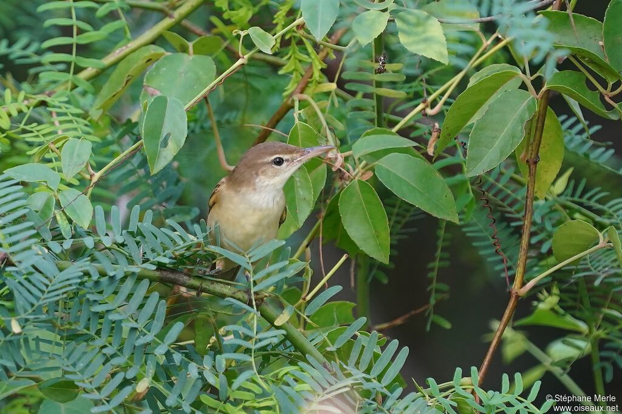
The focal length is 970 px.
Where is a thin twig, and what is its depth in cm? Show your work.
Location: (524, 236)
Opposite edges: (480, 383), (549, 92)
Size in the image = √((549 - 480)² + (383 - 92)²) = 299 px
Real size ≈ 11.8 cm
Depth = focal length × real size / size in the image = 970 × 11.8 / 299 = 38.3 cm
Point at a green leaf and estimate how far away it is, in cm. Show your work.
Location: (545, 154)
Opposite edges: (536, 195), (554, 112)
Size in the image = √((554 - 536)² + (195 - 112)²) = 85 px
Real size ≈ 3.4 cm
Depth = focal length × real size / size in the image = 970 × 3.4 / 85 = 38.8 cm
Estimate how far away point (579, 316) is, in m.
0.463
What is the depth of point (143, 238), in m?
0.311
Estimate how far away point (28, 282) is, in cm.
29.1
